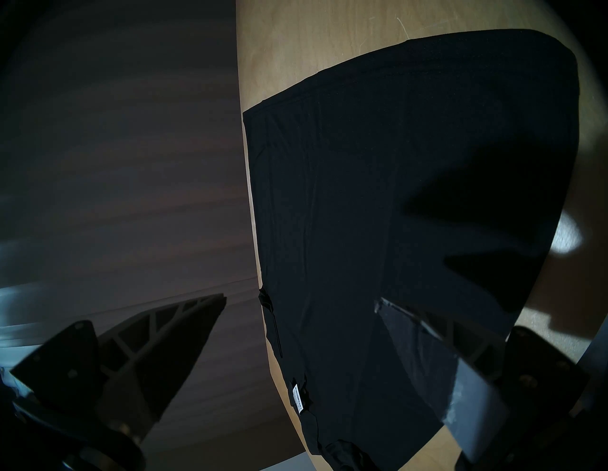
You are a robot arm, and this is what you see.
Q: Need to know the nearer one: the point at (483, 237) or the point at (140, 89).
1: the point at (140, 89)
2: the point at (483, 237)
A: 2
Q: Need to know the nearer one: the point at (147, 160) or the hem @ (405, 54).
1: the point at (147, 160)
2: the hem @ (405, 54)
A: 2
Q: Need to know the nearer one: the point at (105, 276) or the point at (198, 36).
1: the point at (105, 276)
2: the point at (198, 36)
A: 2
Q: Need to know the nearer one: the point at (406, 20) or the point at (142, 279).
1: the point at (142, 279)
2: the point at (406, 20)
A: 2
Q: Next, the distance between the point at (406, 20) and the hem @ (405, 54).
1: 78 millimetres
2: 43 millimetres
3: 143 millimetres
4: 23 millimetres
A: 4
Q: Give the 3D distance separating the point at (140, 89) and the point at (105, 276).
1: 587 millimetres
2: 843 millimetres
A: 2
